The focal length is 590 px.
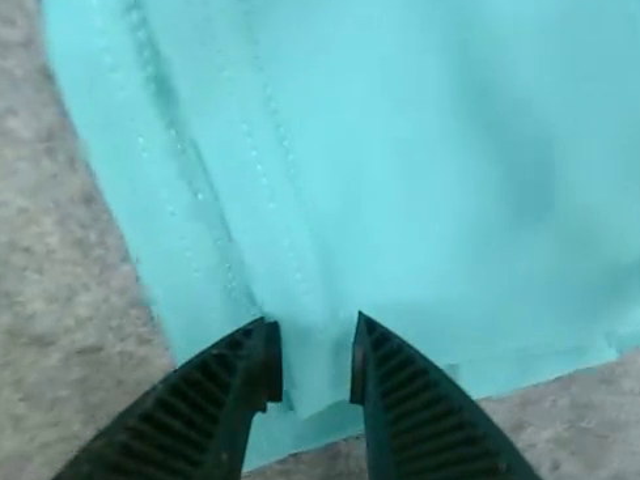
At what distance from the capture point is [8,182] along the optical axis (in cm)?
11.1

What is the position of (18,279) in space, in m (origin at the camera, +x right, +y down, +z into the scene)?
(-0.060, 0.008, 0.118)

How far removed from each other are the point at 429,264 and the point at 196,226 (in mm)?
54

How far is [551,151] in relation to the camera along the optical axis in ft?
0.437

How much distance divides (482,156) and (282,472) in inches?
3.72

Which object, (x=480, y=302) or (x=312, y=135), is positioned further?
(x=480, y=302)

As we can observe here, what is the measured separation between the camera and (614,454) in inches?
6.97

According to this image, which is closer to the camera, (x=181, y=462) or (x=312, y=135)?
(x=181, y=462)

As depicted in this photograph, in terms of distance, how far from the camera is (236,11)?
10.8 centimetres

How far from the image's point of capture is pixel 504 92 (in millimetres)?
126

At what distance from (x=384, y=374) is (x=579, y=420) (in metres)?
0.090

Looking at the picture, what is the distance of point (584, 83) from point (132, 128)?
9.4 centimetres

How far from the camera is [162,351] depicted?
0.132m

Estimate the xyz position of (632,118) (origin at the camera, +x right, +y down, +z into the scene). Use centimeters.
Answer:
(7.0, -2.7, 13.4)

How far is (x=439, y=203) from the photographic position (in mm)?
133

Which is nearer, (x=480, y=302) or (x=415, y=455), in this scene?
(x=415, y=455)

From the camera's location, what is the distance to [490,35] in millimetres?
120

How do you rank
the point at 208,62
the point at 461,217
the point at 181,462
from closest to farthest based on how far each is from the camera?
the point at 181,462, the point at 208,62, the point at 461,217

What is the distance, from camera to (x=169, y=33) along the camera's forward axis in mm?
107

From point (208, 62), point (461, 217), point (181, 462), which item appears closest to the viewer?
point (181, 462)

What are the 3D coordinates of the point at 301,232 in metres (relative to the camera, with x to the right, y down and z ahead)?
(-0.004, -0.002, 0.127)

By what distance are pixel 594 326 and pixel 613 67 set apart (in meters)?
0.064
